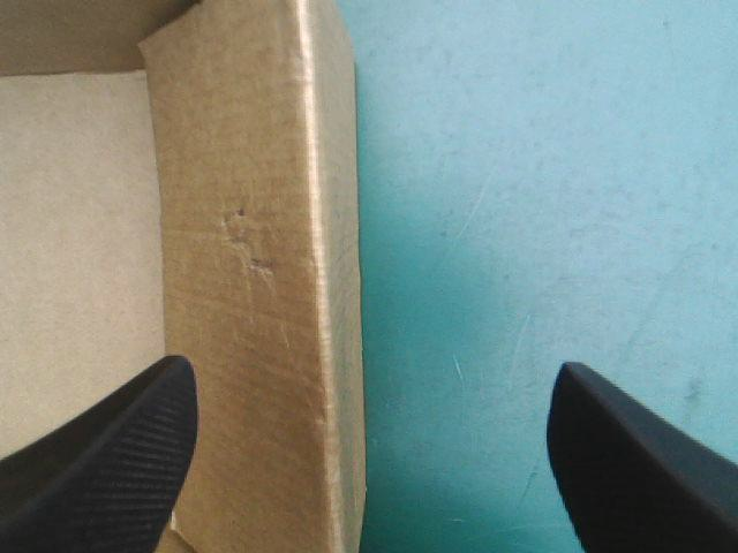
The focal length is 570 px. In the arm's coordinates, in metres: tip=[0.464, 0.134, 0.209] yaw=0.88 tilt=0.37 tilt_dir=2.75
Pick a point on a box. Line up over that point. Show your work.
Box: pixel (180, 219)
Going straight down, the gripper lands at: (402, 322)
Offset right in the picture ≈ -0.070 m
Offset up in the picture ≈ 0.041 m
Picture right, in the arm's axes = (cos(yaw), sin(yaw)) = (cos(0.88), sin(0.88)) = (0.637, 0.771)
Picture up, in the arm's axes = (-sin(yaw), cos(yaw)) = (-0.771, 0.637)
Move = offset right · picture right + offset up · picture up = -0.070 · (0.637, 0.771) + 0.041 · (-0.771, 0.637) = (-0.076, -0.028) m
New position = tip + move = (0.464, 0.134) + (-0.076, -0.028) = (0.388, 0.106) m
Distance to move = √((-0.076)² + (-0.028)²) = 0.081 m
Lined up already (within 0.02 m)? 0.081 ≥ 0.02, so no
